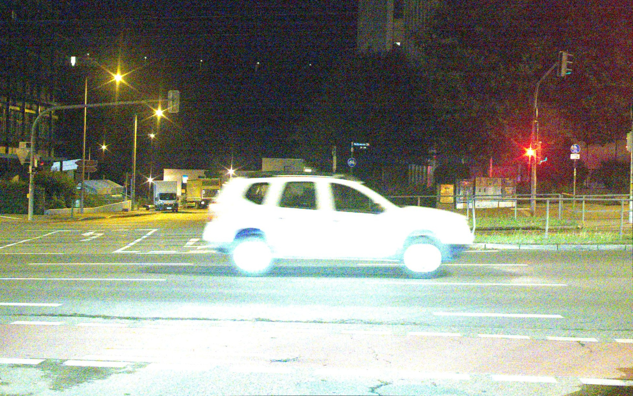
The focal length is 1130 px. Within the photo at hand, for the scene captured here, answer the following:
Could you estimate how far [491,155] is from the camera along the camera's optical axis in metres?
51.1

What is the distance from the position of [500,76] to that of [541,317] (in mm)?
39855

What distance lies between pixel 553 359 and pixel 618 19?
45.3 metres

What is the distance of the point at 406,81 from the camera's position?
59.1 m

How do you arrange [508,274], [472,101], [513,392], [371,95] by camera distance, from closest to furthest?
[513,392], [508,274], [472,101], [371,95]

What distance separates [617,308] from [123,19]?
1684cm

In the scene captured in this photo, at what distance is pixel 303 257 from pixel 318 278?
1.38ft

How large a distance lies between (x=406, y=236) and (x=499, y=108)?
34.1m

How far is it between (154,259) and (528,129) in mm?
32245

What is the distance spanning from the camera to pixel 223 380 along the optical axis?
29.3ft

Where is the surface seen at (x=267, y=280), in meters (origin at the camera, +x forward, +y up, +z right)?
(17.47, -1.32, -0.72)

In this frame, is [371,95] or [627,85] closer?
[627,85]

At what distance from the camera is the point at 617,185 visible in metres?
60.8

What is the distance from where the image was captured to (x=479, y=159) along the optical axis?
51.0 meters

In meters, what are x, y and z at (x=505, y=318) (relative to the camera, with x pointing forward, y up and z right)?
(13.23, -1.44, 2.24)

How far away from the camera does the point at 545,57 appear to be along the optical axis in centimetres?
5206

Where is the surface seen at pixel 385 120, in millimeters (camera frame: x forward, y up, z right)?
(58089, 3748, 3644)

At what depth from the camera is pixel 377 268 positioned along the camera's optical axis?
17650 millimetres

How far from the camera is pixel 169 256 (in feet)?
73.7

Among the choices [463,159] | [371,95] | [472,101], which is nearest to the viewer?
[472,101]

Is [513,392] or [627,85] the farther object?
[627,85]

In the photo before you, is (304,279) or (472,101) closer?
(304,279)

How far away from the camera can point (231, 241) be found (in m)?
17.9
